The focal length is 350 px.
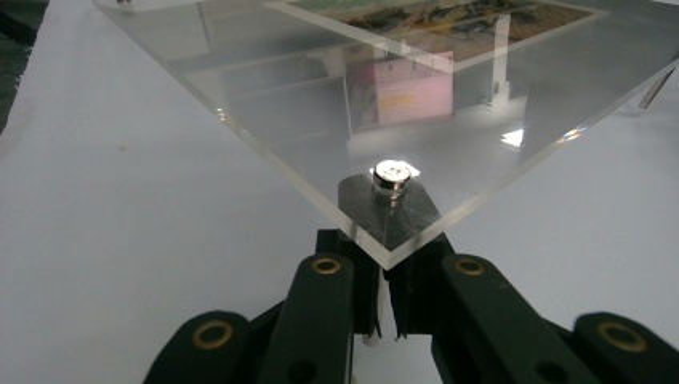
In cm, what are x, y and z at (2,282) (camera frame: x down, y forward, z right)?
(3.0, 11.6, -11.4)

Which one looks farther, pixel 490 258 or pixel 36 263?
pixel 490 258

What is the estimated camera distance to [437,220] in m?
0.076

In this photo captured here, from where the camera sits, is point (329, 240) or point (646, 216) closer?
point (329, 240)

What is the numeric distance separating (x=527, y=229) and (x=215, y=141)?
6.46 inches

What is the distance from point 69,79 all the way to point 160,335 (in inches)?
5.61

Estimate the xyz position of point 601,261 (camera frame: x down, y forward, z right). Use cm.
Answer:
(3.5, 17.6, 13.3)

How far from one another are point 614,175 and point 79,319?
0.289m

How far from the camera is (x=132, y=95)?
0.580 ft

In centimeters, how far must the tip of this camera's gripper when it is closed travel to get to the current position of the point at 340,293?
5.2

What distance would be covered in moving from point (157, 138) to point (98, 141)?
2.5cm

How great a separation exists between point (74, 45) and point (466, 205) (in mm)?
223

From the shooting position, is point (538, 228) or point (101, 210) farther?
point (538, 228)

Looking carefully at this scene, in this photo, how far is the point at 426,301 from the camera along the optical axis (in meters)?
0.078

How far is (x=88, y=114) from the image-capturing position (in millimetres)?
164

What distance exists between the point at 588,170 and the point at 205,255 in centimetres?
22.9

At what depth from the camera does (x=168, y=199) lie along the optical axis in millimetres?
147

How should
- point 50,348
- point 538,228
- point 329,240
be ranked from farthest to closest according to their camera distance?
point 538,228, point 50,348, point 329,240

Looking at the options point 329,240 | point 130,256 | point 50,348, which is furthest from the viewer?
point 130,256

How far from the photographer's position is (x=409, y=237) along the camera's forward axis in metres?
0.072

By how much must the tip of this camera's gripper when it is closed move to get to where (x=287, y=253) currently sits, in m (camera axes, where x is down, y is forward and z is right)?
(0.018, 0.030, -0.031)

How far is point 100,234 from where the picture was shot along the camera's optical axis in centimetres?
13.2

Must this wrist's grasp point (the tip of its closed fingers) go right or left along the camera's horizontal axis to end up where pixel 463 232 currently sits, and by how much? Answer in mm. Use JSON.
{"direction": "right", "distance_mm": 50}

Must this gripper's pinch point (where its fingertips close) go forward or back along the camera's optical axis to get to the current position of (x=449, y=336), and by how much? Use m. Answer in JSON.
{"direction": "back", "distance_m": 0.045}

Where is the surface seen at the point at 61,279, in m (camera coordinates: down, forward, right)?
(0.030, 0.120, -0.097)

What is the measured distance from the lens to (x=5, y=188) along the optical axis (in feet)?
0.444

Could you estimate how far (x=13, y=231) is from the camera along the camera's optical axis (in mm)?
127
